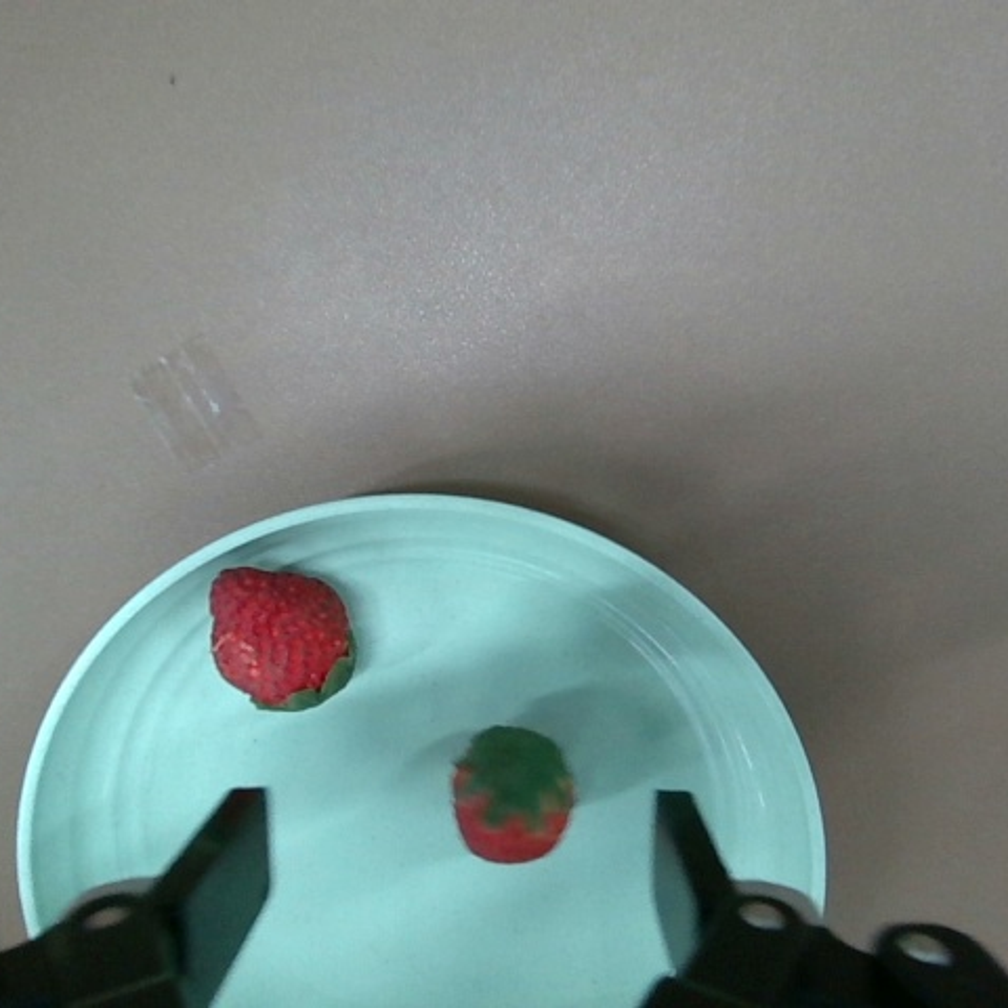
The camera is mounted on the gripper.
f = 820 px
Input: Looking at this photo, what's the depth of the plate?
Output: 20.7 cm.
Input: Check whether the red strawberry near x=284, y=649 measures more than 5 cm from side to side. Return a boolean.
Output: False
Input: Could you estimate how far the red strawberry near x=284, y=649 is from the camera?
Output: 18.2 cm.
